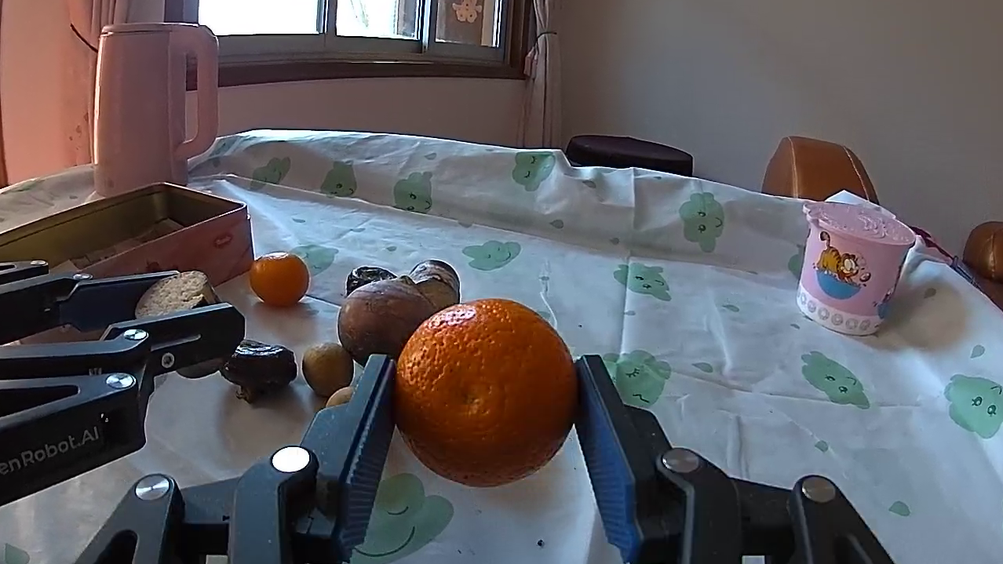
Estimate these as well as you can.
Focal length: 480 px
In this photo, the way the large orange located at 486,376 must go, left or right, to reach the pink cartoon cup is right.
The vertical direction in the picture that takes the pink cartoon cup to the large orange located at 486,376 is down.
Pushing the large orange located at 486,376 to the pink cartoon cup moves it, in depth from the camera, farther
